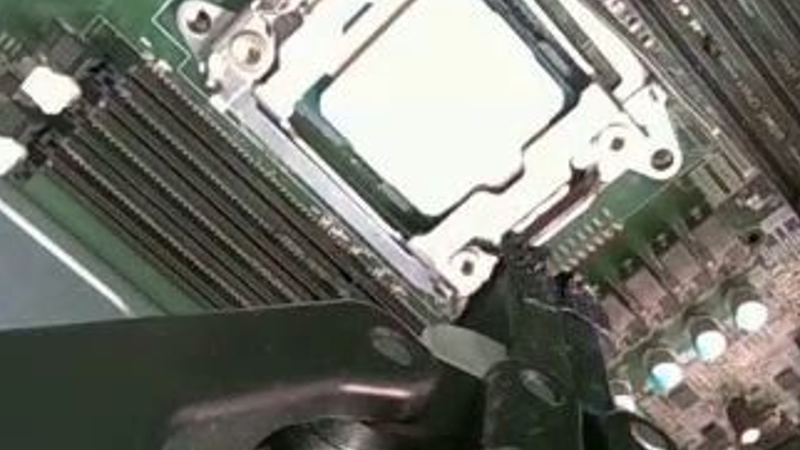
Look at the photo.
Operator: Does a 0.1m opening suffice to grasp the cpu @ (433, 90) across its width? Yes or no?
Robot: yes
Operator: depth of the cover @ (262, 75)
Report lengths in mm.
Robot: In camera coordinates, the cover @ (262, 75) has a depth of 216mm.
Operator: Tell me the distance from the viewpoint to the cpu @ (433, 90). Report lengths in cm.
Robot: The cpu @ (433, 90) has a depth from the camera of 21.5cm.
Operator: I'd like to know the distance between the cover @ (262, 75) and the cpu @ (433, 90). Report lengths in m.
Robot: The real-world distance between the cover @ (262, 75) and the cpu @ (433, 90) is approximately 0.038m.
